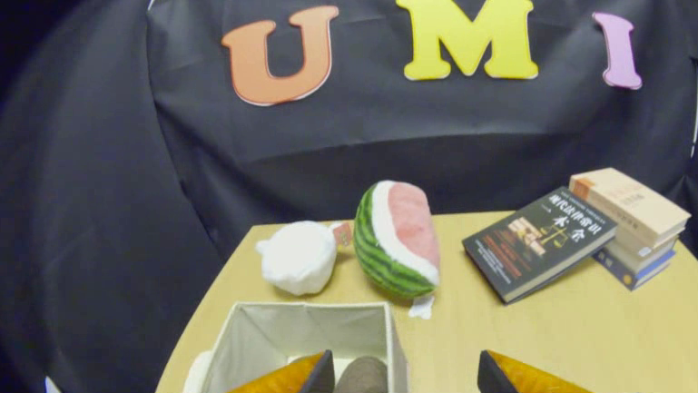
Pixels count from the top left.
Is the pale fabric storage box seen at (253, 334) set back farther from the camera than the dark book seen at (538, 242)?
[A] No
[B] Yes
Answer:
A
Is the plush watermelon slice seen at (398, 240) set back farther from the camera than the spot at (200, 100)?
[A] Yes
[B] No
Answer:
B
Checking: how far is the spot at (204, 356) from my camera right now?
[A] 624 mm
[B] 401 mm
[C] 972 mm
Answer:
B
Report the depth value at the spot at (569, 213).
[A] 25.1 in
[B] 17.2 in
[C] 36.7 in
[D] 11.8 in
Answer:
B
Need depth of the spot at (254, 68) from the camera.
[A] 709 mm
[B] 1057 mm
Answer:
A
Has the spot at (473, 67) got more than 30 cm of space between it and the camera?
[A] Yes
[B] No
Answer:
A
